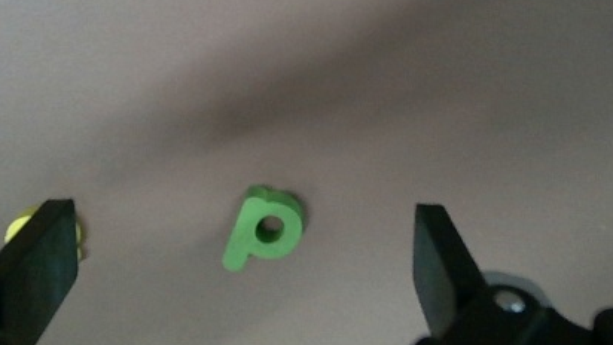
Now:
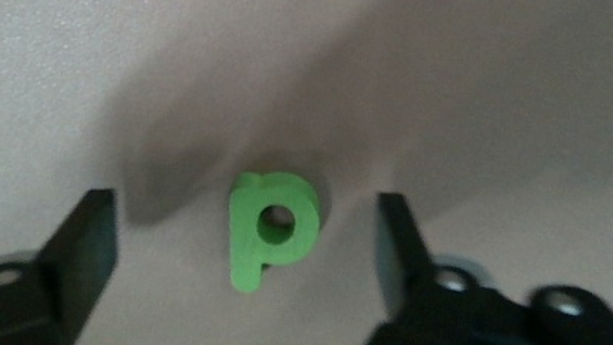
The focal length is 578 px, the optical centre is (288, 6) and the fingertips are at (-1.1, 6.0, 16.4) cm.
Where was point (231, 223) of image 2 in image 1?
[237, 221]
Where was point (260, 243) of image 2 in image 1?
[252, 240]
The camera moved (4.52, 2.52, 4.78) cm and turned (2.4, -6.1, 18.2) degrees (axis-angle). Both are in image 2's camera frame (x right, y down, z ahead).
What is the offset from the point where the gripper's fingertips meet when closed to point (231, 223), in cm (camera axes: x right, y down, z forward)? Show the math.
Match in image 1: (237, 221)
Lens distortion: small
Corrected for the turn = (237, 221) rotated by (-2.4, 6.1, -18.2) degrees = (372, 245)
Disparity in x = 372 - 231 = 141 px
Pixels from centre = 372 - 288 = 84 px
Depth = (focal length * move right - pixels from centre * move ahead) / disparity = (578 * 4.52 - 84 * 4.78) / 141 = (2612.56 - 401.52) / 141 = 2211.04 / 141 = 15.7 cm
Right of the camera = (x - centre x) * depth / focal length = (231 - 288) * 15.7 / 578 = -1.5 cm
Down from the camera = (y - centre y) * depth / focal length = (223 - 6) * 15.7 / 578 = 5.9 cm
From the fingertips = (right, down, depth) - fingertips = (-1.5, 5.9, 15.7) - (-1.1, 6.0, 16.4) = (-0.4, -0.1, -0.7) cm
Is that point where the fingertips would close? yes
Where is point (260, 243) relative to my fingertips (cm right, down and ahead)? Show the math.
Match in image 1: (252, 240)
Lens distortion: small
Corrected for the turn = (252, 240) rotated by (-2.4, 6.1, -18.2) degrees = (393, 260)
Disparity in x = 393 - 260 = 133 px
Pixels from centre = 393 - 288 = 105 px
Depth = (focal length * move right - pixels from centre * move ahead) / disparity = (578 * 4.52 - 105 * 4.78) / 133 = (2612.56 - 501.9) / 133 = 2110.66 / 133 = 15.9 cm
Right of the camera = (x - centre x) * depth / focal length = (260 - 288) * 15.9 / 578 = -0.8 cm
Down from the camera = (y - centre y) * depth / focal length = (243 - 6) * 15.9 / 578 = 6.5 cm
From the fingertips = (right, down, depth) - fingertips = (-0.8, 6.5, 15.9) - (-1.1, 6.0, 16.4) = (0.3, 0.5, -0.5) cm
Is that point where the fingertips would close? yes
